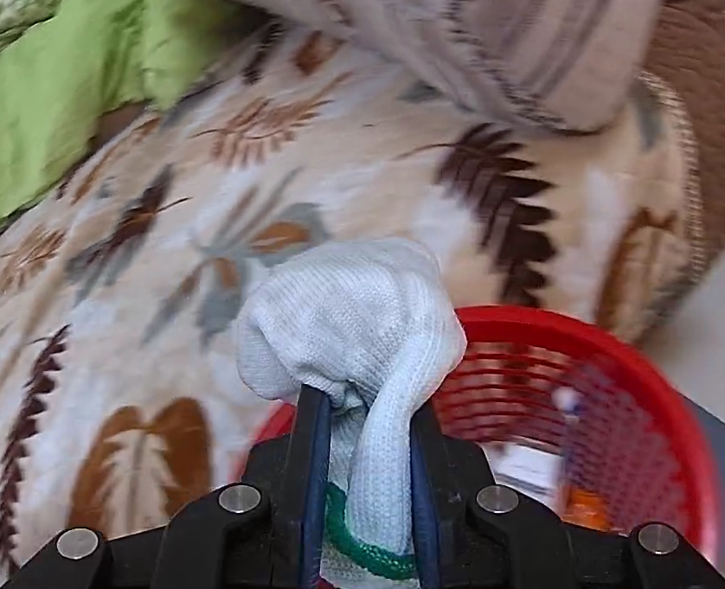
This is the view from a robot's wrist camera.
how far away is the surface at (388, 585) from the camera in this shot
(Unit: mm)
100
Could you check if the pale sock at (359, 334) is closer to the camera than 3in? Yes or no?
No
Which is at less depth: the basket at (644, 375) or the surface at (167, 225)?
basket at (644, 375)
